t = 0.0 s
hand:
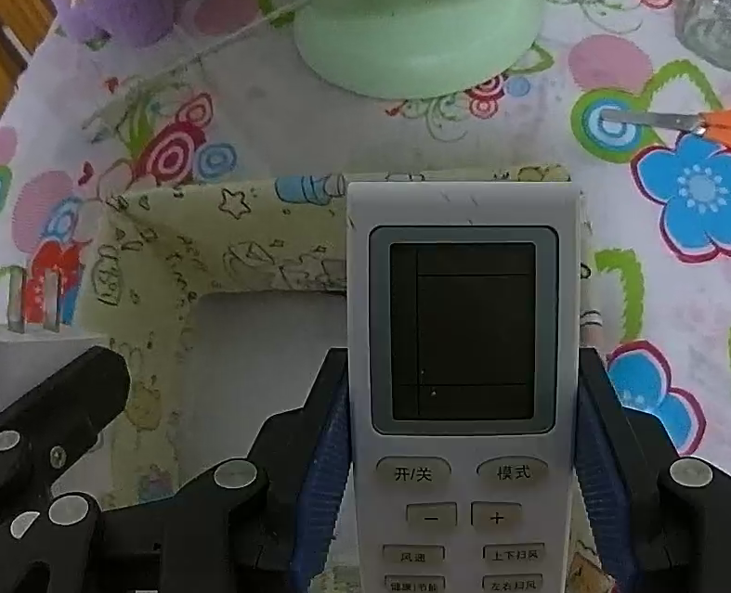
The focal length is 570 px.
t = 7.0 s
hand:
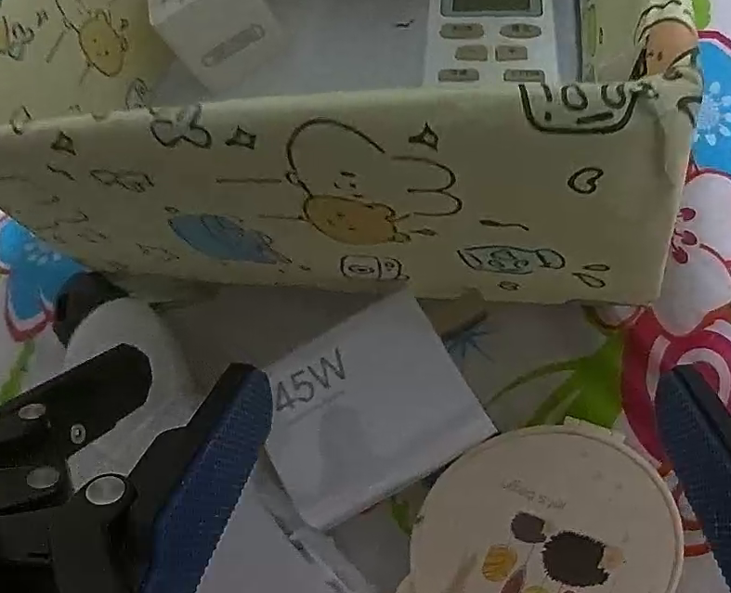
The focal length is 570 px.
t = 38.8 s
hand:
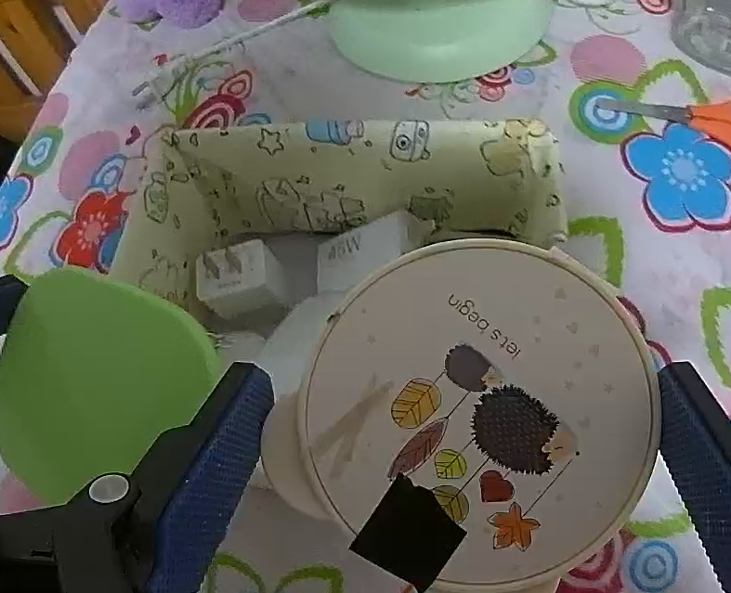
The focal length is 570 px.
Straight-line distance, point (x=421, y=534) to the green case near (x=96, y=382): 9.9cm.
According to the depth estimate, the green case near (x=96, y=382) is 14.9cm from the camera.
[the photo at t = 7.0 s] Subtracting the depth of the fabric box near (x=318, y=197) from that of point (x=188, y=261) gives 5.8cm.
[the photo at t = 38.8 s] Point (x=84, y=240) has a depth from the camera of 37.9cm.
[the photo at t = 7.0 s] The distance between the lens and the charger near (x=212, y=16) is 18.3cm.
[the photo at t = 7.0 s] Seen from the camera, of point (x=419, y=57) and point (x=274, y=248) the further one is point (x=419, y=57).
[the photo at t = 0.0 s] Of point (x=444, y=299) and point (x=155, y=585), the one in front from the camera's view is point (x=155, y=585).
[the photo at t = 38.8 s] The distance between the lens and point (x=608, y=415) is 10.3cm.
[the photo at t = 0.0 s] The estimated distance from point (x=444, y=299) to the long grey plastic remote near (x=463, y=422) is 2.4cm.
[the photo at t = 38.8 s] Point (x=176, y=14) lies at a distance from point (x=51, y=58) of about 32.0cm.
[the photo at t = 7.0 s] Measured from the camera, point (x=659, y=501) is 13.1cm away.
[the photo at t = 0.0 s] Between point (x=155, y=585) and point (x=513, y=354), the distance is 7.3cm.
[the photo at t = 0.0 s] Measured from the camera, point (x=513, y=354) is 10.2cm away.
